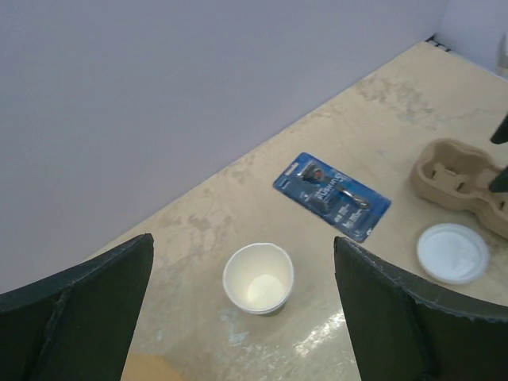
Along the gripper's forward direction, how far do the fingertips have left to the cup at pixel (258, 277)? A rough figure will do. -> 6 inches
